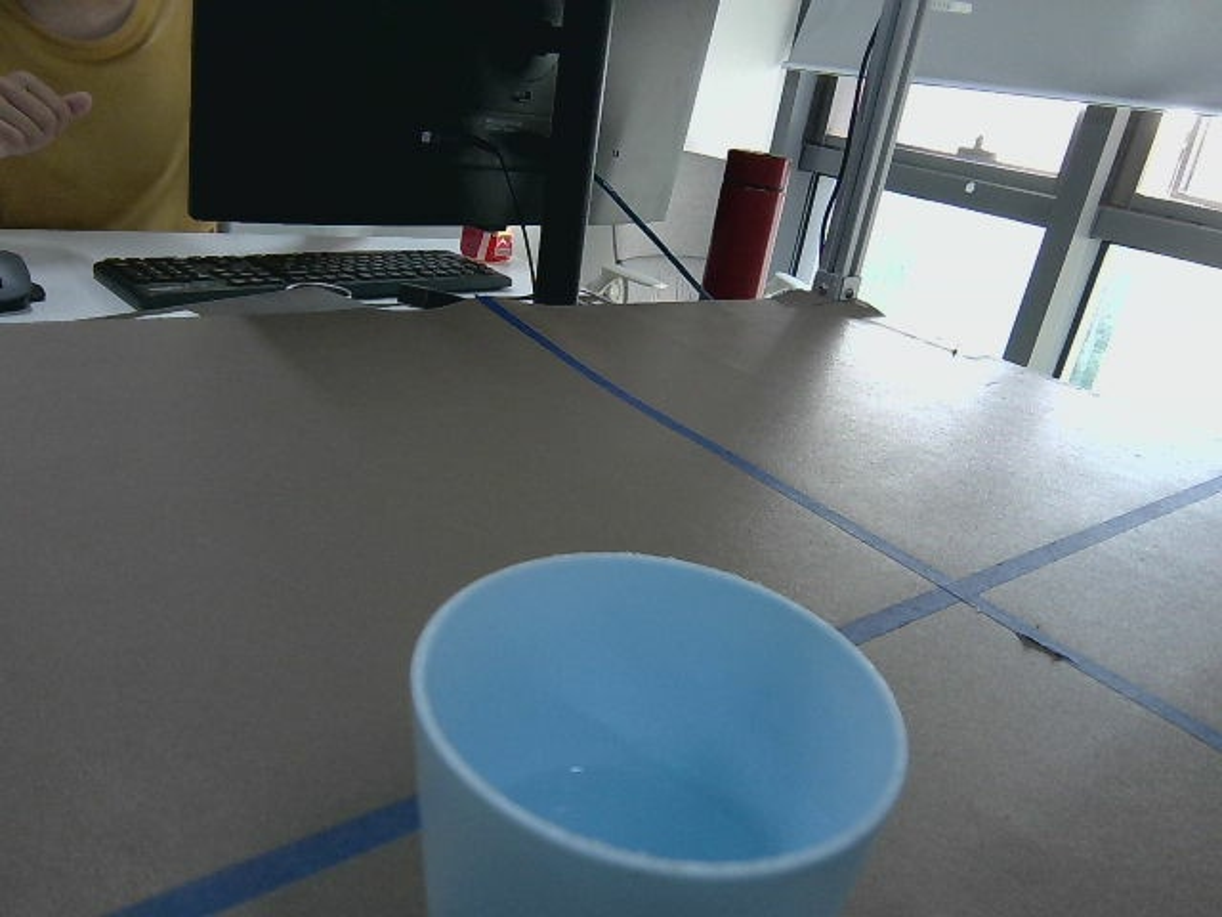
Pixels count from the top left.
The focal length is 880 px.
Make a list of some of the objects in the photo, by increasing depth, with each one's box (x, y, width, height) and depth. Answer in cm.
- light blue cup: [411, 554, 496, 363], 18.4 cm
- black computer monitor: [189, 0, 527, 302], 71.5 cm
- black computer mouse: [0, 250, 46, 63], 76.1 cm
- black keyboard: [94, 250, 418, 59], 83.1 cm
- red thermos bottle: [703, 149, 86, 151], 85.2 cm

